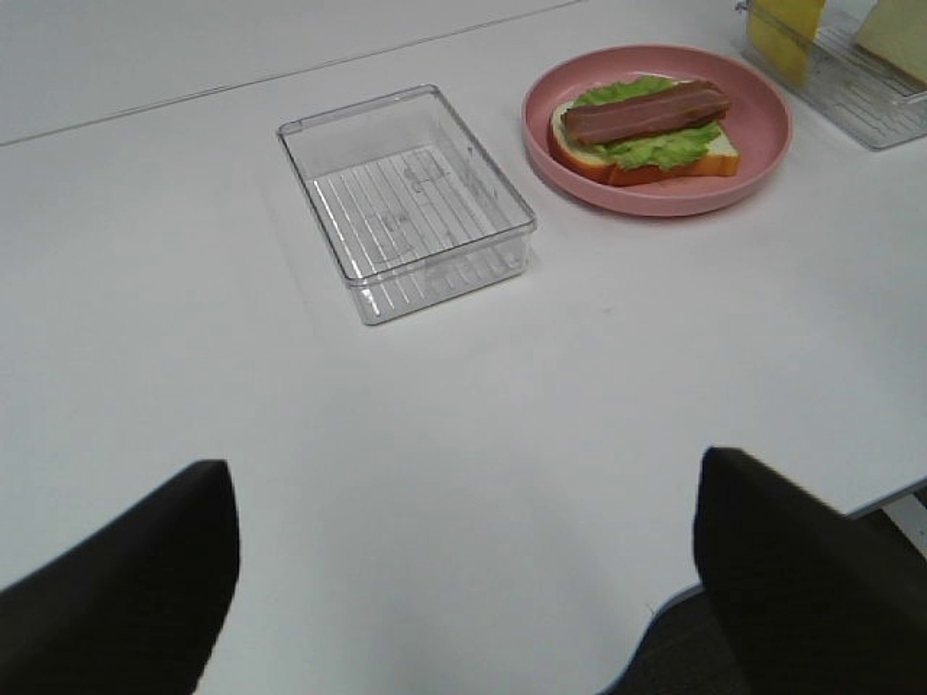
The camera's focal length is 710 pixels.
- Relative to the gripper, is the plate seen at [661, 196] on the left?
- no
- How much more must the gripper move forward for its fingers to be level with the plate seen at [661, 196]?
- 0.405 meters
